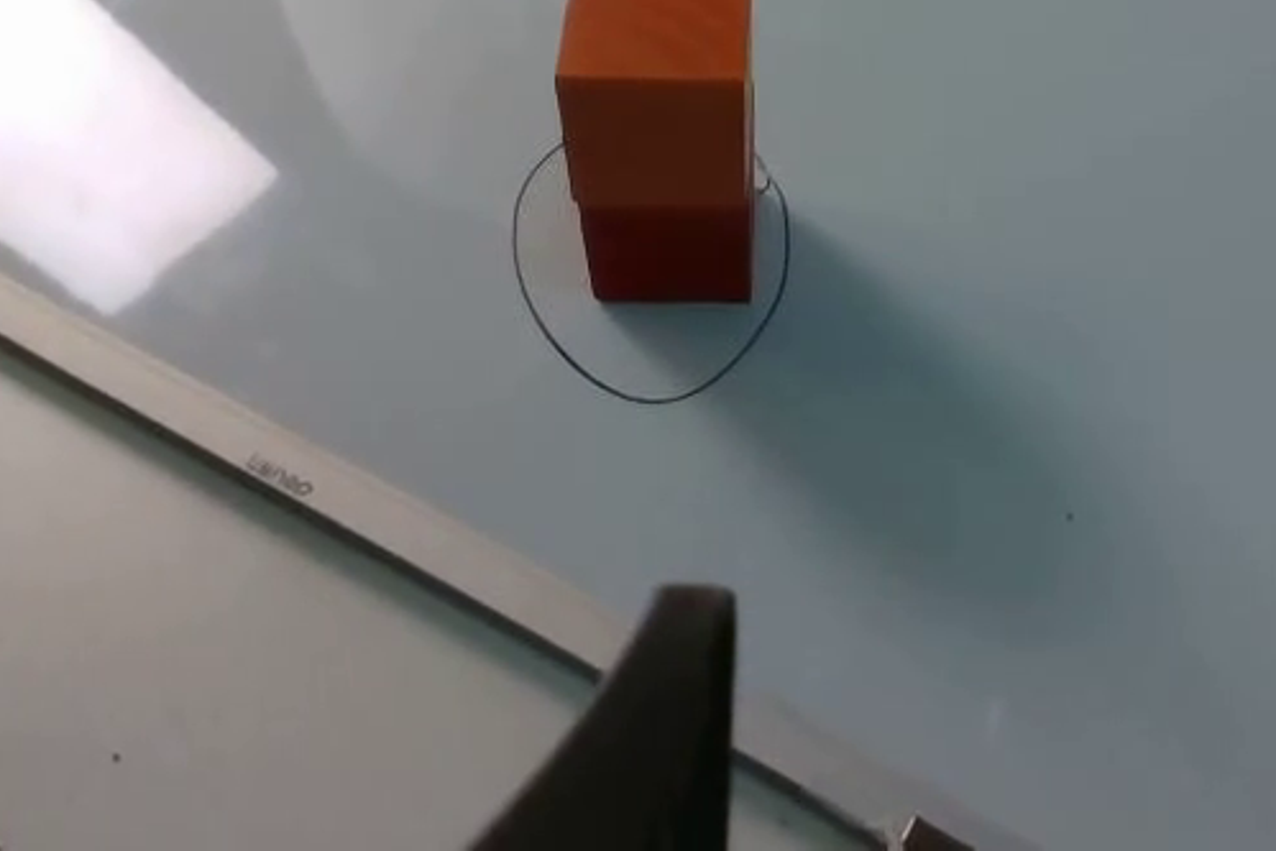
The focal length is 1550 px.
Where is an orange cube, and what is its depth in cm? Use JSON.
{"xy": [655, 75], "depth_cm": 39.5}
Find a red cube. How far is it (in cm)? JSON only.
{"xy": [666, 251], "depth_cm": 45.3}
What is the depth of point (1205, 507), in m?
0.434
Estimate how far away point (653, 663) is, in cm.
10.1
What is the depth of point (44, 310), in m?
0.475
